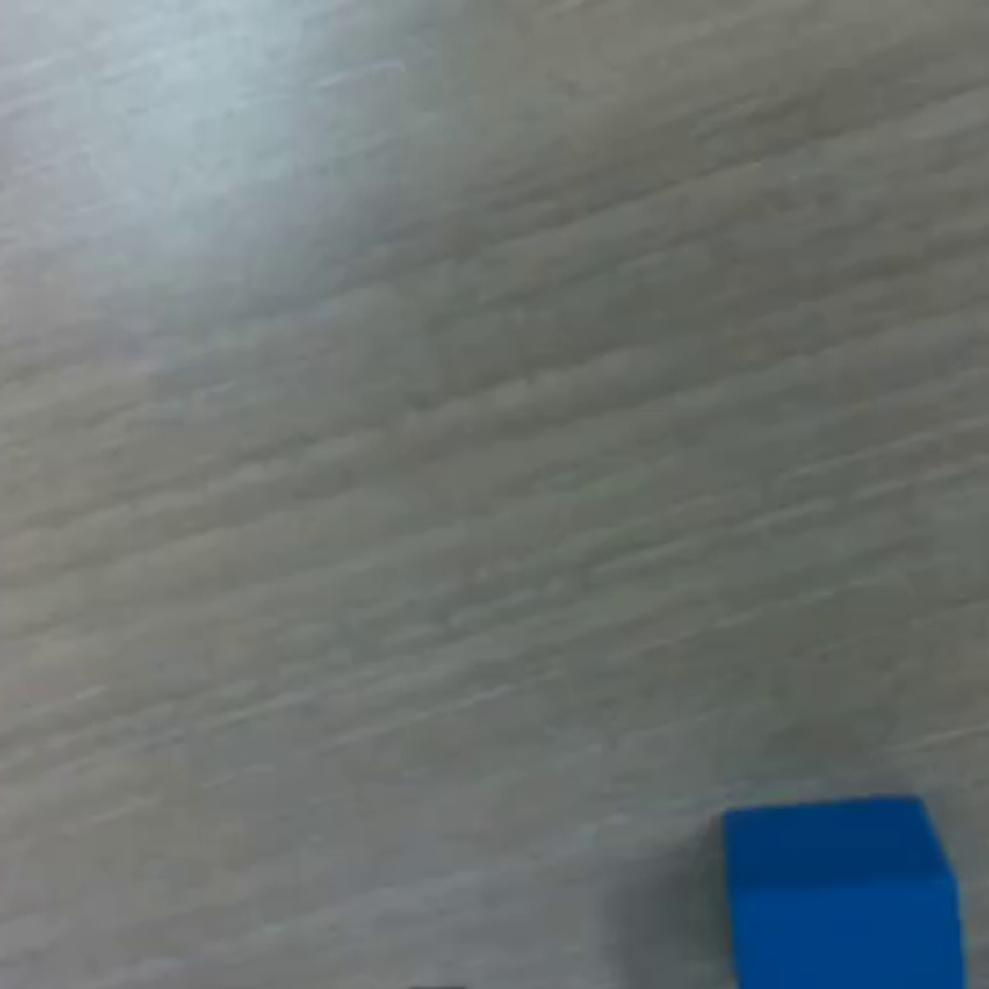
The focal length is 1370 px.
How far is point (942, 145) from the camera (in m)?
0.165
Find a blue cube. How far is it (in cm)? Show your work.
Pixel: (843, 888)
Edge pixels: (736, 955), (961, 935)
Apparent span = √((961 − 736)² + (955 − 935)²) = 226 px
Real span ≈ 2.5 cm
Depth = focal length × real span ÷ apparent span = 1370 × 2.5 ÷ 226 = 15.2 cm
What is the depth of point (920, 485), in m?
0.172
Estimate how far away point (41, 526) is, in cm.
18.0
